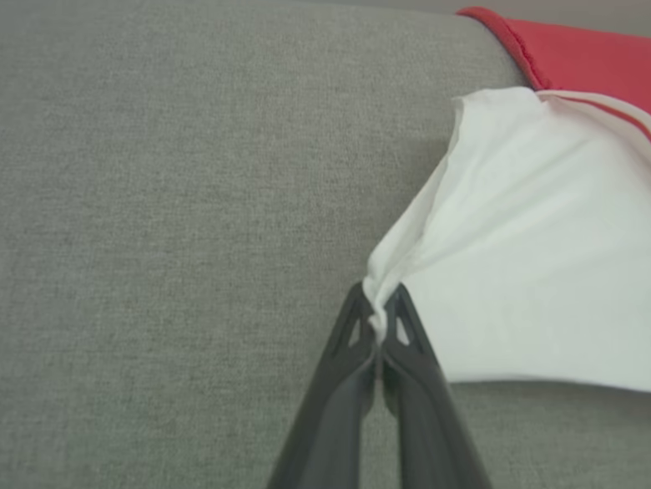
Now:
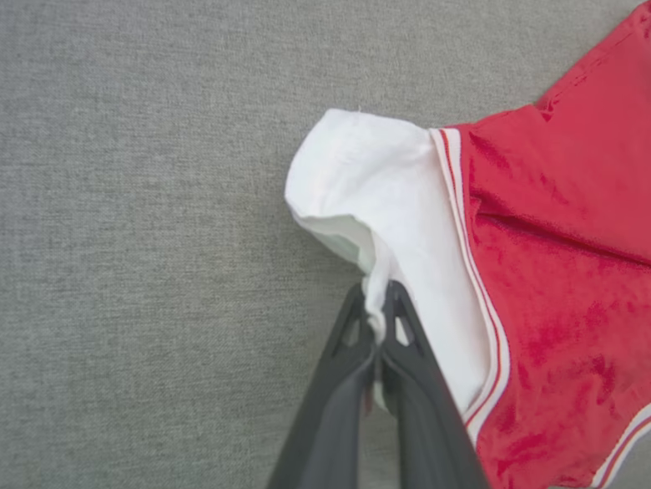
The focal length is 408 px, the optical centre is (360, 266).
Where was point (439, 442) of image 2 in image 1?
on the gripper
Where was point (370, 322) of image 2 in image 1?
on the gripper
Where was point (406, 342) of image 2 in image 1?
on the gripper
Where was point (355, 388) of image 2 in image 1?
on the gripper
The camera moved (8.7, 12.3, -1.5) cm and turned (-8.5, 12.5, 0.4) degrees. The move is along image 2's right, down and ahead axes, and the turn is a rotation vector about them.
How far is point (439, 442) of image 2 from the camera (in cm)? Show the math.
Match in image 1: it moves with the camera, so can't triangulate
Depth ≈ 6.3 cm
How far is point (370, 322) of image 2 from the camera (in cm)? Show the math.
Match in image 1: it moves with the camera, so can't triangulate
Depth ≈ 8.9 cm
